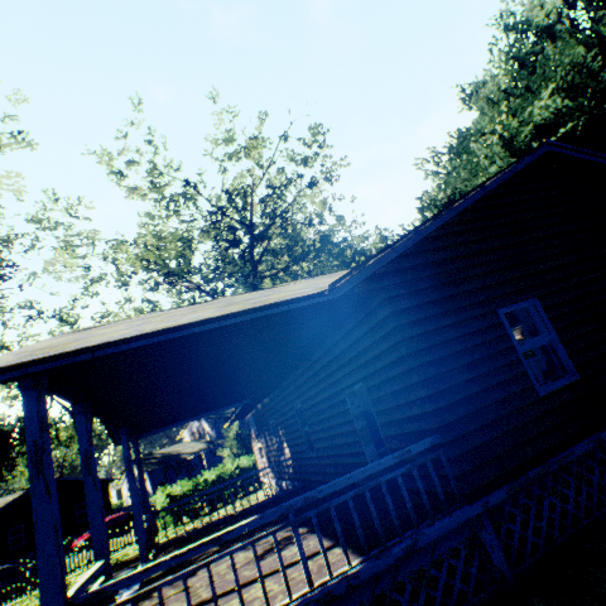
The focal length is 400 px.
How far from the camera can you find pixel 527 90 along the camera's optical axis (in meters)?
30.6

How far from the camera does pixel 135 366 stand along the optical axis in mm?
6371

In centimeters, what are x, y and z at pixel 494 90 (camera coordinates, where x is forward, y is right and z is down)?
(3056, 1571, -1741)

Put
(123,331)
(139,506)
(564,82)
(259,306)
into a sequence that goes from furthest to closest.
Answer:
(564,82), (139,506), (123,331), (259,306)

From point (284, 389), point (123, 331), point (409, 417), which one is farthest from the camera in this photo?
point (284, 389)

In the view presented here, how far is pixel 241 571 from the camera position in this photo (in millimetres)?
7510

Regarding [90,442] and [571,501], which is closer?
[571,501]

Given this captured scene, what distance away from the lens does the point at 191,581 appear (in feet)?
26.9

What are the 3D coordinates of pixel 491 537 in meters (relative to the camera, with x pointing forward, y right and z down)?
(5.70, 2.65, 3.24)

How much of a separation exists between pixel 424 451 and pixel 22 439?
62.0 m

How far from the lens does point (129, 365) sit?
20.3 feet

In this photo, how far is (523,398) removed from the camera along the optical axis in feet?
21.6

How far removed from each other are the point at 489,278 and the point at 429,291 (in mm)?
1375

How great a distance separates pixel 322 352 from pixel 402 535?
196 inches

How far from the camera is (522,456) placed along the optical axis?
622cm

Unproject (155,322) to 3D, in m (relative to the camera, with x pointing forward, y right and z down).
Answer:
(6.60, -2.27, 0.28)

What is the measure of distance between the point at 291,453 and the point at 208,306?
9379 mm

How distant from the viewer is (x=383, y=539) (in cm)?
546

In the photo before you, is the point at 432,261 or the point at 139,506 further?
the point at 139,506

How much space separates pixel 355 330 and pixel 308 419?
17.9 ft

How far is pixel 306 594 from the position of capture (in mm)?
5054

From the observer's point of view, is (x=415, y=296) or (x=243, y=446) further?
(x=243, y=446)

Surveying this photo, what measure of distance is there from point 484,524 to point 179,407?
8.50 metres
